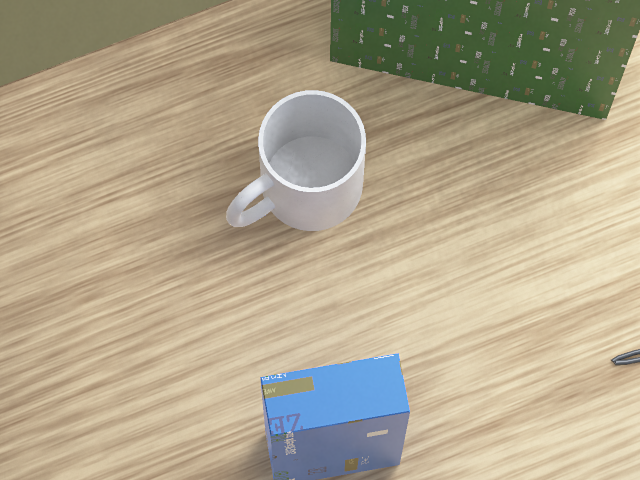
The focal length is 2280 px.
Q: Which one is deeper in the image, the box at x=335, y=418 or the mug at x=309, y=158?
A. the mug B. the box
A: A
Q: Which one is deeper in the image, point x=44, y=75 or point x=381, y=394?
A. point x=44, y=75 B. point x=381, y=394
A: A
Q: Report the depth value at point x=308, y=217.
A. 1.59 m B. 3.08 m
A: A
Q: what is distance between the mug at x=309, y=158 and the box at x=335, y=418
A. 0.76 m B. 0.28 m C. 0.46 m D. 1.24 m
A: B
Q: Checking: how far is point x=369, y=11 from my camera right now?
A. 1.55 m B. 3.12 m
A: A
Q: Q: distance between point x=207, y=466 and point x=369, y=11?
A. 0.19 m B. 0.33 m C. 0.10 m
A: B
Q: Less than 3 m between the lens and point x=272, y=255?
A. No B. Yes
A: B
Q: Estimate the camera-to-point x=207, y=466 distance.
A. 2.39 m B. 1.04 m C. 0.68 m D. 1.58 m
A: D
